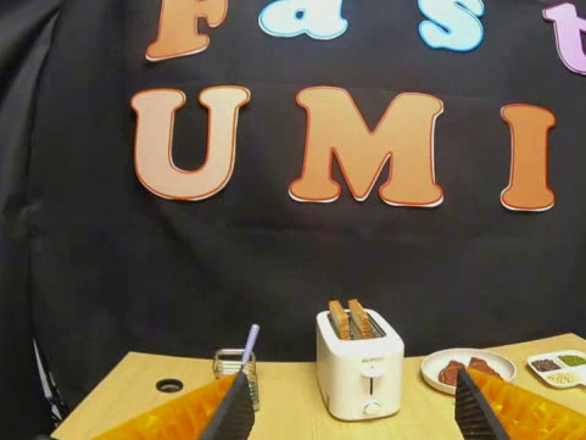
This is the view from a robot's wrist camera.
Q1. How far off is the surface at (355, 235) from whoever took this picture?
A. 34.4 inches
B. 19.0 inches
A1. A

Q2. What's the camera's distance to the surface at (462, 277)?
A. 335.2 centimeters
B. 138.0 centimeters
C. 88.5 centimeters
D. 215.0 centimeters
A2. C

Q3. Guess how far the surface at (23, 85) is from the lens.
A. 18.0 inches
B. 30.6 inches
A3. B

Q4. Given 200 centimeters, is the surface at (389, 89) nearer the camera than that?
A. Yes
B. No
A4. A

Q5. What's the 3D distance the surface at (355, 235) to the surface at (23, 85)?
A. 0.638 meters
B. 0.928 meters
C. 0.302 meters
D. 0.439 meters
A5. B

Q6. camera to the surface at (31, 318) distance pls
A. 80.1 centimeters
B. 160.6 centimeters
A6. A

